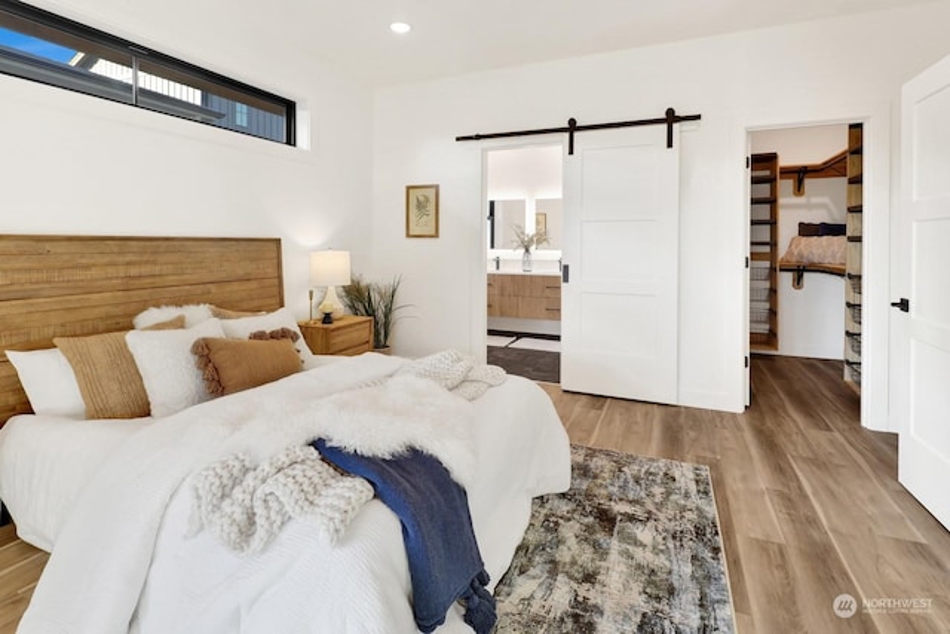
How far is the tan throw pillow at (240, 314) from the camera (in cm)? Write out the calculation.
Edge pixels: (209, 306), (265, 313)
True span ≈ 34.0 cm
Span in the image = sqrt((265 - 209)^2 + (313 - 306)^2) = 56 px
Focal length ≈ 510 px
Depth = focal length * true span / span in the image = 510 * 34.0 / 56 = 309.6 cm
